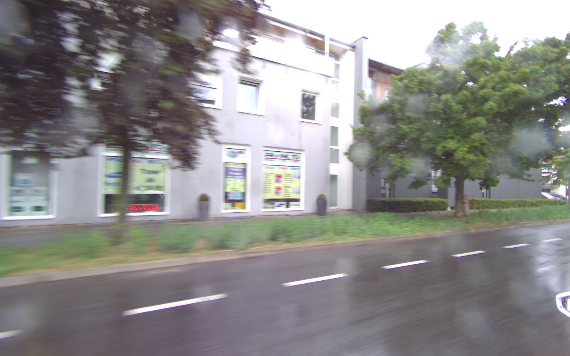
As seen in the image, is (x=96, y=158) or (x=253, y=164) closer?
(x=96, y=158)

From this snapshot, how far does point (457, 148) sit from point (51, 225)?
12866 mm

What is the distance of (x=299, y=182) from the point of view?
14572 millimetres

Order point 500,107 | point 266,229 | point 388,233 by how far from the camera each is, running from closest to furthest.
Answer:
point 266,229 < point 388,233 < point 500,107

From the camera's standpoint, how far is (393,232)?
7.80 meters

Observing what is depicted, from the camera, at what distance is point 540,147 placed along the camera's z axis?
10.4 meters

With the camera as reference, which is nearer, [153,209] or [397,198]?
[153,209]

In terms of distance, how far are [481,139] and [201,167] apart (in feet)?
32.7

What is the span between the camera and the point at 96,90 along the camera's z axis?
5482 mm

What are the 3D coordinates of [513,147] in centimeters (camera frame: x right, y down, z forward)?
(873, -121, 1127)

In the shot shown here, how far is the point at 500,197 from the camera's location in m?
22.4

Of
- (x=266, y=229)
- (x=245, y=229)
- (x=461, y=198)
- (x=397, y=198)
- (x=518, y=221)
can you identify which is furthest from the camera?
(x=397, y=198)

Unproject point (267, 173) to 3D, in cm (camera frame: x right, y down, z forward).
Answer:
(-94, -30, 1372)

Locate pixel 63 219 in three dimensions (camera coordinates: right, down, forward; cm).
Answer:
(-736, 126, 964)

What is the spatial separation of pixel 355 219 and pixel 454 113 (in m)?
4.54

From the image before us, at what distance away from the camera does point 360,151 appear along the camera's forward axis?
11664mm

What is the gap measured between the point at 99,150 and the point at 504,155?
572 inches

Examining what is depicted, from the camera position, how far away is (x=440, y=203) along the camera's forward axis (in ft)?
60.9

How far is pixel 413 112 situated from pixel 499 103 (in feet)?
7.78

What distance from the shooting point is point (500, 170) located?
1117cm

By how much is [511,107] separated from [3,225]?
639 inches

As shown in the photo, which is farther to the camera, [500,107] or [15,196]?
[15,196]

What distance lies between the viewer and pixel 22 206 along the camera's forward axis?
932 cm
